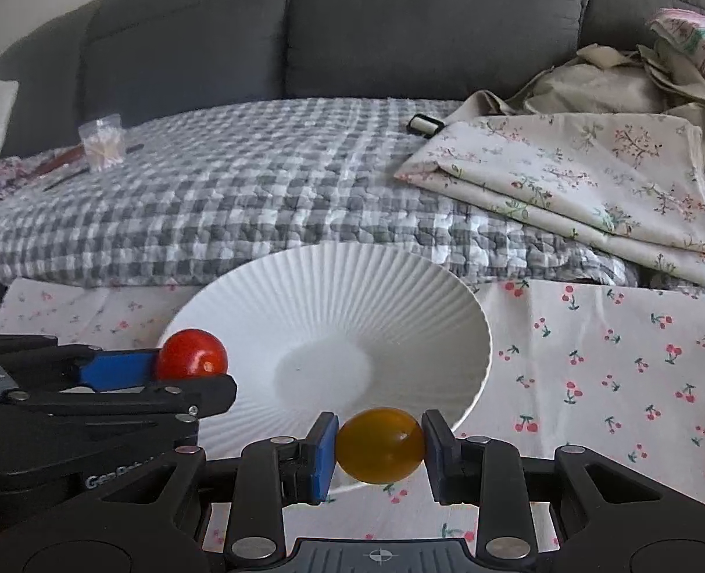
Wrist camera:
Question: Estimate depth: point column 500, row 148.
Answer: approximately 42.6 cm

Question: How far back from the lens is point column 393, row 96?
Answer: approximately 73.7 cm

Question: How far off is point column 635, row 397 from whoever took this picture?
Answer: approximately 22.9 cm

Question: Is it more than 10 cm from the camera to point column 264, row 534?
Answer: no

